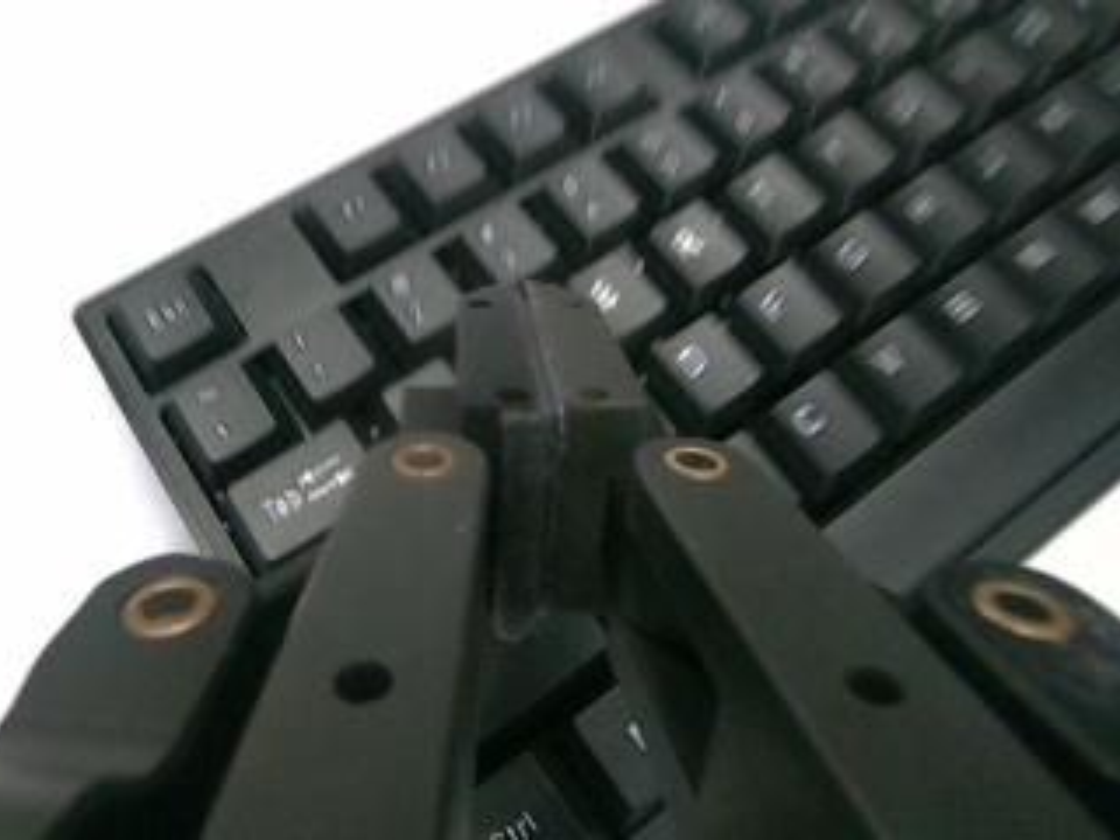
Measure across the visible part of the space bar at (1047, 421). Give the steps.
Actual size ≈ 1.5 cm
Opposite edges: (1015, 381), (1076, 458)
Size in pixels = √((1076 - 1015)² + (458 - 381)²) = 98 px
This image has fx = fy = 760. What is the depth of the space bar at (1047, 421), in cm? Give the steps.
Depth = focal length · actual size / size in pixels = 760 · 1.5 / 98 = 11.6 cm
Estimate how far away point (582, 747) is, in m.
0.106
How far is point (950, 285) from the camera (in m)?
0.133
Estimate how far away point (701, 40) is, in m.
0.154
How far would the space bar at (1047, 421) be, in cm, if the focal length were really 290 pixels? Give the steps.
Depth = focal length · actual size / size in pixels = 290 · 1.5 / 98 = 4.4 cm
